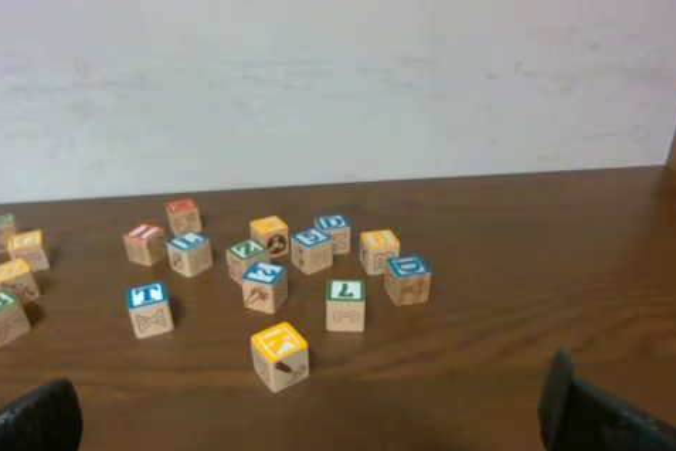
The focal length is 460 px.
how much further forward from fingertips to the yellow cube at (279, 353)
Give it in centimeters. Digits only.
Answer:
17.7
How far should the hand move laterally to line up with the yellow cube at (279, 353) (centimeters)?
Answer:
1.9 left
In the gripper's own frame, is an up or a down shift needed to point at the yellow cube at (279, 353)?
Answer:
down
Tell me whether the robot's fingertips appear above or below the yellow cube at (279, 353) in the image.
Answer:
below
